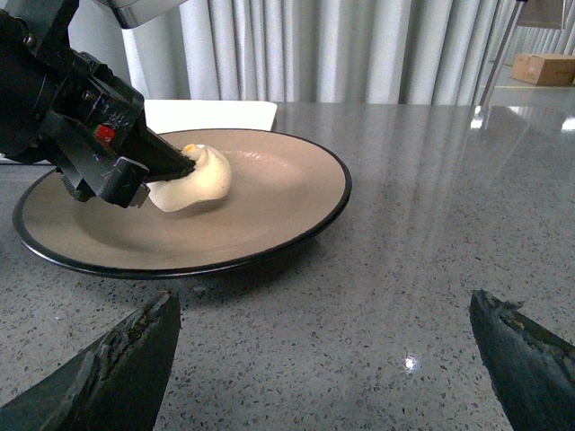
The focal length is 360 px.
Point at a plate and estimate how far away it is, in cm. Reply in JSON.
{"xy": [269, 215], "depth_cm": 27.9}
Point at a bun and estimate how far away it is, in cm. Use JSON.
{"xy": [202, 178], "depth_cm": 24.3}
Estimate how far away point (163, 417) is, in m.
0.16
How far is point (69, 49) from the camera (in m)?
0.18
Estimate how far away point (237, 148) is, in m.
0.34
